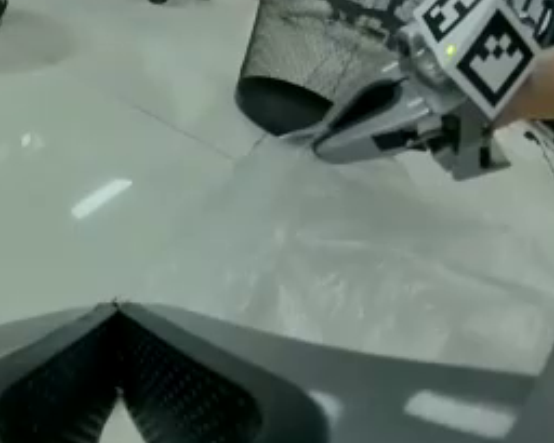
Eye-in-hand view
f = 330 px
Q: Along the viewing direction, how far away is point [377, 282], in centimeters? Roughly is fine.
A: Approx. 31 centimeters
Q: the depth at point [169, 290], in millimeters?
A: Approx. 209 millimeters
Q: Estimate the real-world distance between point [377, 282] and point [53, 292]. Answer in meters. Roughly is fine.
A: Approx. 0.26 meters
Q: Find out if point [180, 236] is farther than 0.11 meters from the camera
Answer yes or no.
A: Yes
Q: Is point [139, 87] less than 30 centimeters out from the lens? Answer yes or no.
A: No
